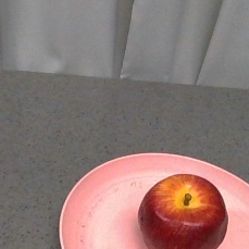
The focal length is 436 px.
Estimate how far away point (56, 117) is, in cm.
62.2
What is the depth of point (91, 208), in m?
0.46
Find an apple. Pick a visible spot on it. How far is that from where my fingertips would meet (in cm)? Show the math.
Where the fingertips would meet: at (118, 189), depth ≈ 10.2 cm
Apple: at (183, 219), depth ≈ 37.4 cm
Ahead = object depth − fingertip depth = 37.4 − 10.2 = 27.2 cm
Right of the fingertips ≈ 8.4 cm
Down from the fingertips ≈ 7.5 cm
Distance = √(ahead² + right² + down²) = √(27.2² + 8.4² + 7.5²) = 29.4 cm
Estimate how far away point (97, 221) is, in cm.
44.9
